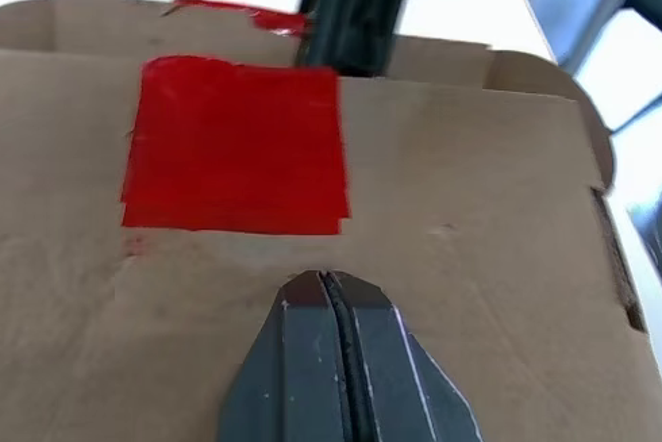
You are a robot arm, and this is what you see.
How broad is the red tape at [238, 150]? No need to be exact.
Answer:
Roughly 4 centimetres.
